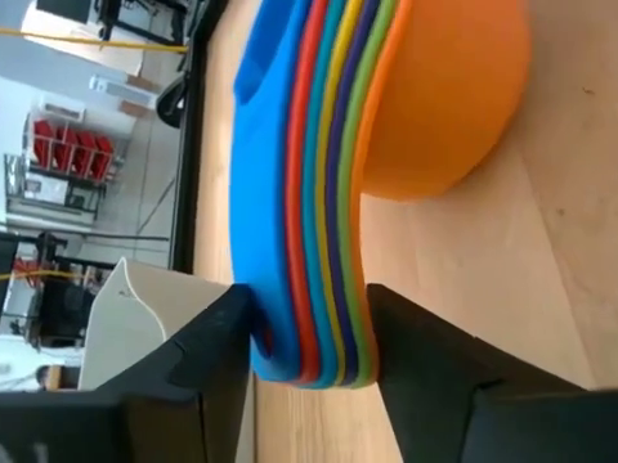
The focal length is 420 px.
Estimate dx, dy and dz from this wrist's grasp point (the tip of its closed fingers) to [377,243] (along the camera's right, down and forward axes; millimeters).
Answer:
(28, -15, 70)

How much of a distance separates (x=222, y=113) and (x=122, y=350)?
0.22 metres

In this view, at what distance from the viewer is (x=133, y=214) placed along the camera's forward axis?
4.14 m

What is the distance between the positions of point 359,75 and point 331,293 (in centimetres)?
4.3

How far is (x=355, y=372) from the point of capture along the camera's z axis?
0.09 m

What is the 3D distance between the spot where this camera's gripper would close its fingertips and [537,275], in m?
0.07

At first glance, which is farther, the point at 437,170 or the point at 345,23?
the point at 437,170

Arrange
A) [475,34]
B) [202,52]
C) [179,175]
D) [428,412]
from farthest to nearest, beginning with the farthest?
[202,52] → [179,175] → [475,34] → [428,412]

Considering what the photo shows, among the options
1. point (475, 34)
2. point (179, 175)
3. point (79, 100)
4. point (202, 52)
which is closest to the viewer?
point (475, 34)

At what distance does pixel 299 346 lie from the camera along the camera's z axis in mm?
85

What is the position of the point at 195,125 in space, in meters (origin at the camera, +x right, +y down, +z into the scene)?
(-0.125, -0.116, 0.446)

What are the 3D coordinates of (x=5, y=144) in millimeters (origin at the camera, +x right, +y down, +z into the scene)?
(-2829, -814, 3636)

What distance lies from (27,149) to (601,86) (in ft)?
14.99

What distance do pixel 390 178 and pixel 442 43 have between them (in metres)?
0.04

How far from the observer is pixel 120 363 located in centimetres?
31.0

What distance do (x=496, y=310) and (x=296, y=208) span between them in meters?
0.08

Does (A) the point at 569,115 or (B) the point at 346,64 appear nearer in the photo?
(B) the point at 346,64

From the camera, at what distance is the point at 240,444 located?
221 mm

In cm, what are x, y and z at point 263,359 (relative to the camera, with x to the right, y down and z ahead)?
(-1.1, 2.9, 9.4)

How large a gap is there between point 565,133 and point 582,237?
0.03 m

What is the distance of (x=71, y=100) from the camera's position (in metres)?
3.82

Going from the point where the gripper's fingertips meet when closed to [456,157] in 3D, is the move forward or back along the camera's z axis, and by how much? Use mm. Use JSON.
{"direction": "forward", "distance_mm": 21}

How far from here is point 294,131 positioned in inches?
3.23

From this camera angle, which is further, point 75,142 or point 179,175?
point 75,142

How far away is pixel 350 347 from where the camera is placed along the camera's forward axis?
8.6 centimetres

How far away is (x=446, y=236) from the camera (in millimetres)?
151

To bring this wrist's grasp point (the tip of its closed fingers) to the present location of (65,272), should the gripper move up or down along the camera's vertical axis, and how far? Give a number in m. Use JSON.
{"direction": "down", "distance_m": 0.239}
